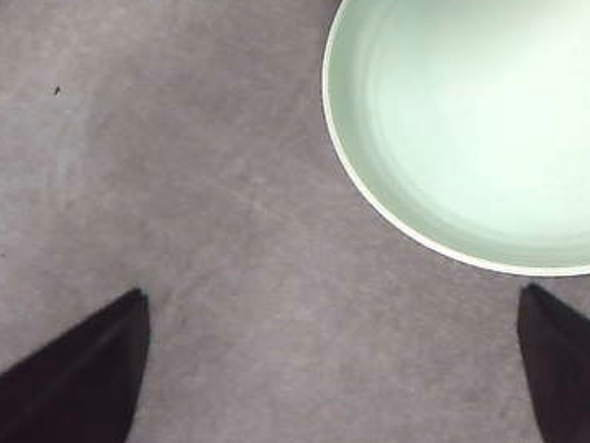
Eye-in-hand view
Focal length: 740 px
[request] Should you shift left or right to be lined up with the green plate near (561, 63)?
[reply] Pretty sure it's right.
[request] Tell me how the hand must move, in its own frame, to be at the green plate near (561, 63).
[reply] Move 106 mm to the right, 22 mm down and 228 mm forward.
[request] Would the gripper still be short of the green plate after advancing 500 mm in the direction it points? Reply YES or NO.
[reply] NO
